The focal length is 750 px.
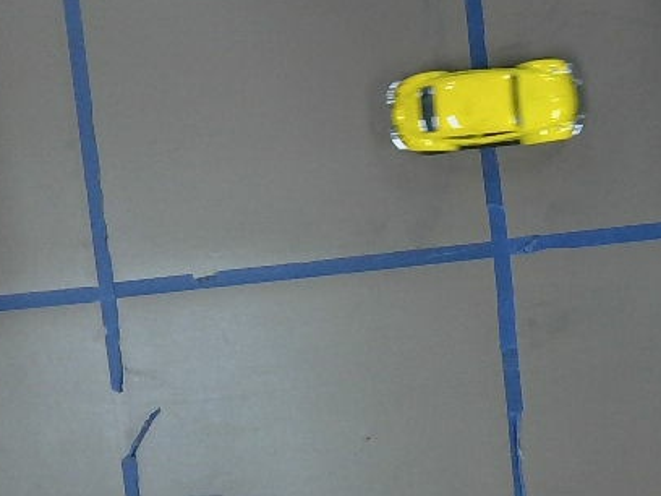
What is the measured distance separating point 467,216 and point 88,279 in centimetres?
24.1

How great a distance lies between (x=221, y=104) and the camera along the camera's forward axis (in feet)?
1.541

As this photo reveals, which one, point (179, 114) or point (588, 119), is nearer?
point (588, 119)

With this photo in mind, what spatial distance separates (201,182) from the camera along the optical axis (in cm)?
47.5

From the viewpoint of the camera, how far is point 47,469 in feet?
1.648

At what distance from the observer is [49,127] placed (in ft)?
1.587

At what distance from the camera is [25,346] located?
0.497 metres

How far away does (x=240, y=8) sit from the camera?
0.463 metres

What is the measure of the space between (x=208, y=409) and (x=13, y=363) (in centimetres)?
12.8

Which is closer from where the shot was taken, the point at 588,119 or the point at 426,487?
the point at 588,119

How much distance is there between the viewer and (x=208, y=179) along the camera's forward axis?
1.556 ft

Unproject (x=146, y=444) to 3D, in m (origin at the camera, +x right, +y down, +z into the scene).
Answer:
(-0.116, 0.125, 0.493)

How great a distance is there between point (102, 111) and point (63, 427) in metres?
0.202

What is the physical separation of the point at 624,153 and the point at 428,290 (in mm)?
145

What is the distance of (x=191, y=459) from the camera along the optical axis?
490mm

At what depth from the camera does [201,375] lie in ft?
1.591

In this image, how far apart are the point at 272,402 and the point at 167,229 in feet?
0.417

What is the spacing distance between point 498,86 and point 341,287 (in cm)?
15.4

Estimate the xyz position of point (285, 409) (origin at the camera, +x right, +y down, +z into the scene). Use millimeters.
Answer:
(-28, 101, 480)

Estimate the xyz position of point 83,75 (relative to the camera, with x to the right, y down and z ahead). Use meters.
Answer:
(-0.152, -0.107, 0.478)
